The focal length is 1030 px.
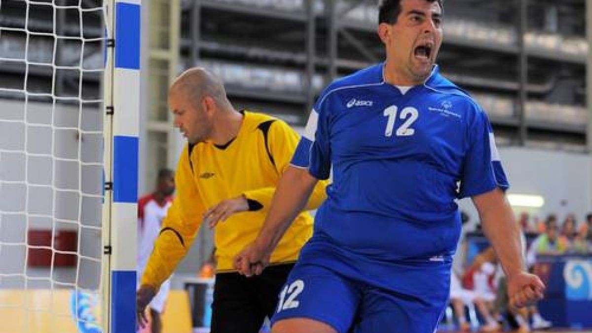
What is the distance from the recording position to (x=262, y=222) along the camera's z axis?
466 cm

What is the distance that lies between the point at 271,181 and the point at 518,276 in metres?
1.47

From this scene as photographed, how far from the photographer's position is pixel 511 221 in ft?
12.3

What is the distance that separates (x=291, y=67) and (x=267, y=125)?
25.4 meters

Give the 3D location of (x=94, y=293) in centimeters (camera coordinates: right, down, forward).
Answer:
(-116, 73, 595)

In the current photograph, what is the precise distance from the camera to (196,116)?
463 cm

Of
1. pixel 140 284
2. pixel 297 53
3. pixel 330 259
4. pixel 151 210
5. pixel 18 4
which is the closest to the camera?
pixel 330 259

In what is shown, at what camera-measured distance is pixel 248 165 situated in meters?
4.70

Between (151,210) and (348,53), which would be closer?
(151,210)

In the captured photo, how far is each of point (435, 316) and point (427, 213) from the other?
0.38m

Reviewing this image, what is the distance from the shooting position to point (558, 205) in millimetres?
25281

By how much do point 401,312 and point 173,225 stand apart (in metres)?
1.63

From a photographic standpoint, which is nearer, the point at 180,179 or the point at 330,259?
the point at 330,259

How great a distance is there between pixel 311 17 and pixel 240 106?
13.8 ft

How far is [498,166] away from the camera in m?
3.83

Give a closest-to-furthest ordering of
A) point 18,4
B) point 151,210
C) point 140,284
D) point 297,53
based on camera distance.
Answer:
point 140,284 → point 151,210 → point 18,4 → point 297,53

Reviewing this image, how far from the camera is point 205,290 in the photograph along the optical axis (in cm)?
1426

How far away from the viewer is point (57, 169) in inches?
708

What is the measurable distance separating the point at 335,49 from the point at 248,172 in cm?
2230

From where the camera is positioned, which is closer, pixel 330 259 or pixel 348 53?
pixel 330 259

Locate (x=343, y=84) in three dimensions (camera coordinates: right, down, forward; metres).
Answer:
(0.18, -0.31, 3.88)

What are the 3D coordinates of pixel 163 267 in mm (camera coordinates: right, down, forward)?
(-625, 475, 4867)

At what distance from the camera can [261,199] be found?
4.36 meters
